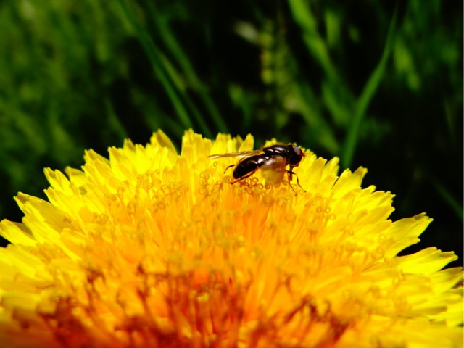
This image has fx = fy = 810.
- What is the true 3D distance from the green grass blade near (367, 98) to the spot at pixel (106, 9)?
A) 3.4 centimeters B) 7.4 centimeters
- B
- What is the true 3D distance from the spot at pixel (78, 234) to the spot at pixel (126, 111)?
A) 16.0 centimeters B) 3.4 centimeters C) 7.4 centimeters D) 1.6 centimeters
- C
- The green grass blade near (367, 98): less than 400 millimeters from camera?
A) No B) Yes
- B
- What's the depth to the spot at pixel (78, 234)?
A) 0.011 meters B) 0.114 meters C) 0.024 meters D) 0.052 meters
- B
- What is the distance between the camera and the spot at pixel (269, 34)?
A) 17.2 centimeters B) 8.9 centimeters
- A
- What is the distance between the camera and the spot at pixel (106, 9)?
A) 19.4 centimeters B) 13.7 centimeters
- A
